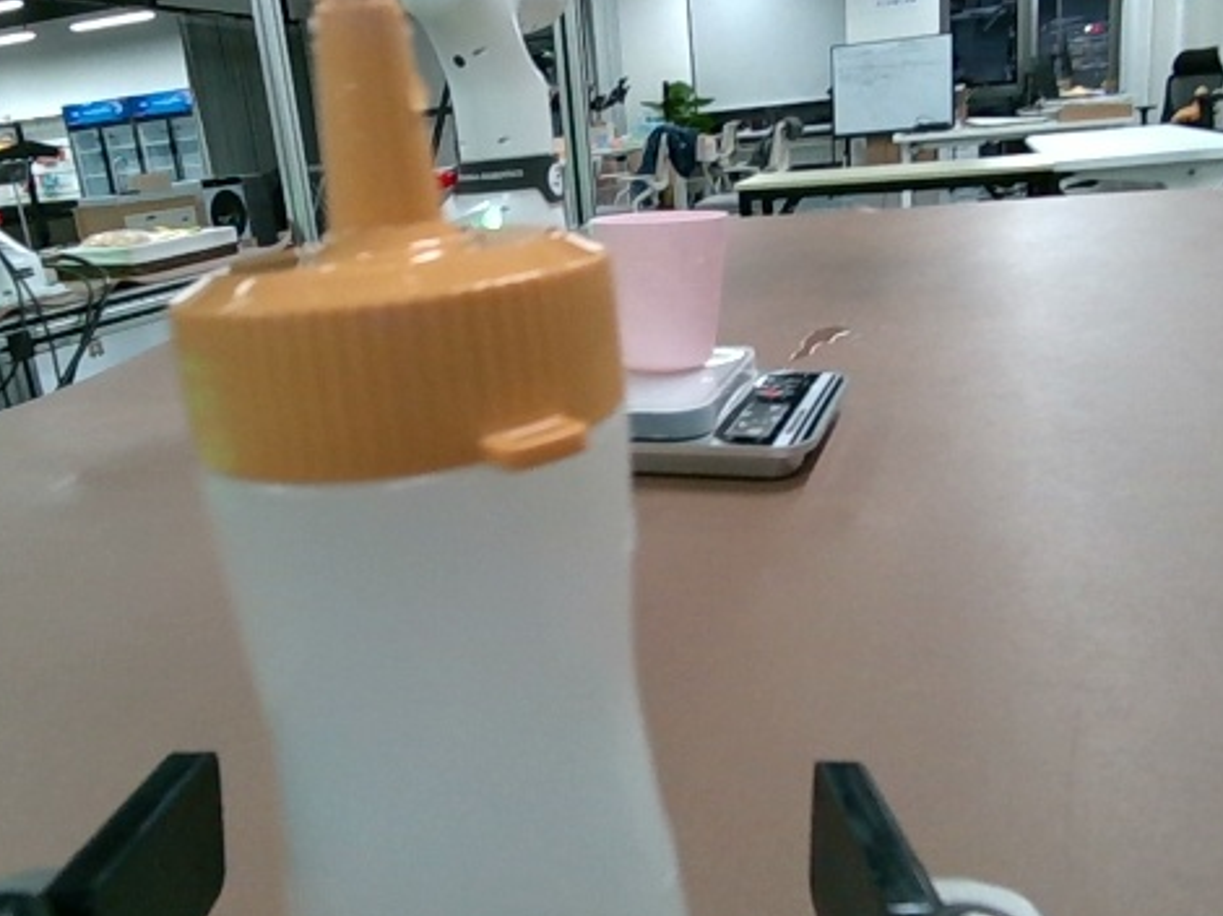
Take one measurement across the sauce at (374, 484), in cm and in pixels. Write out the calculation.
True span ≈ 4.6 cm
Endpoints: (212, 507), (624, 449)
Apparent span = √((624 − 212)² + (507 − 449)²) = 416 px
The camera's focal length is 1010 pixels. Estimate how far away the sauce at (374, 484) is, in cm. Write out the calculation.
Distance = focal length × true span ÷ apparent span = 1010 × 4.6 ÷ 416 = 11.2 cm
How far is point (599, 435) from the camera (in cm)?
11.2
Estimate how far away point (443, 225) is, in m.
0.116
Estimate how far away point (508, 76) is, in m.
1.104
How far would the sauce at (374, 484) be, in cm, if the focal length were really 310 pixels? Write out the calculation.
Distance = focal length × true span ÷ apparent span = 310 × 4.6 ÷ 416 = 3.4 cm
